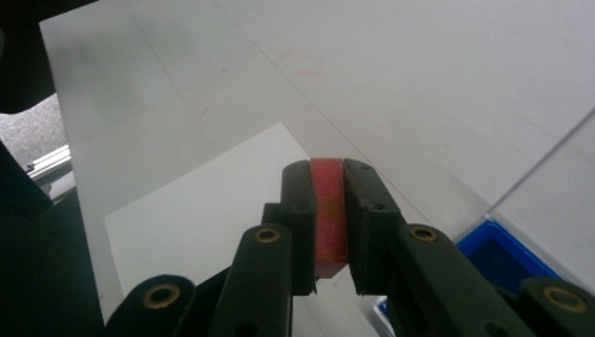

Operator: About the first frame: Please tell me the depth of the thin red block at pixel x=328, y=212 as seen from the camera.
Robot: That's 9.6 cm.
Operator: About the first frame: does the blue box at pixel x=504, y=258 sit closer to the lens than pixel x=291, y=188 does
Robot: No
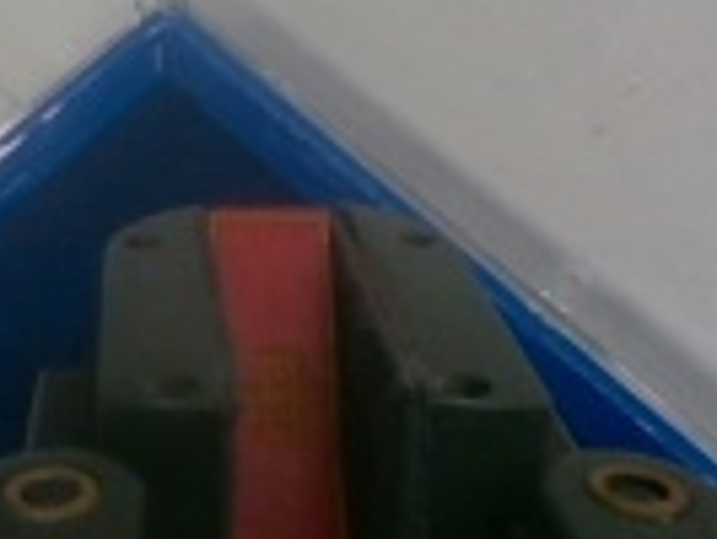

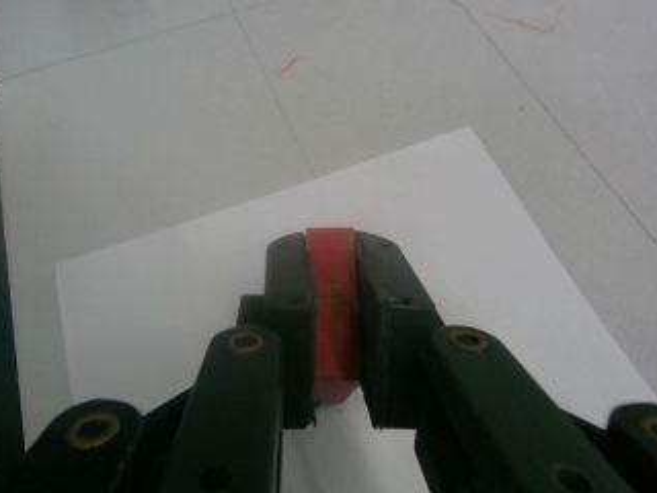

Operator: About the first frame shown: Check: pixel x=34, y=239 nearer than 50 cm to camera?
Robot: Yes
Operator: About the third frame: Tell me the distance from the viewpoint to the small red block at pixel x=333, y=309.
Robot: The camera is 9.6 cm from the small red block at pixel x=333, y=309.
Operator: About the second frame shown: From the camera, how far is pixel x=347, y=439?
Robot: Close to 9.4 cm.
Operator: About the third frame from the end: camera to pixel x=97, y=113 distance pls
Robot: Roughly 29.1 cm from the viewpoint.
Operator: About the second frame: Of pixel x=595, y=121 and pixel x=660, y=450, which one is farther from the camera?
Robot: Looks like pixel x=595, y=121.
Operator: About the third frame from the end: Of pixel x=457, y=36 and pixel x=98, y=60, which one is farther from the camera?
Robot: Pixel x=98, y=60 is the more distant one.
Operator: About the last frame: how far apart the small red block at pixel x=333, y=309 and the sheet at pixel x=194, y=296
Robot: I get 5.6 cm.
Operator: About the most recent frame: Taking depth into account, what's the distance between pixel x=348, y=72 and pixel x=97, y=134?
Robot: That's roughly 10.0 cm.
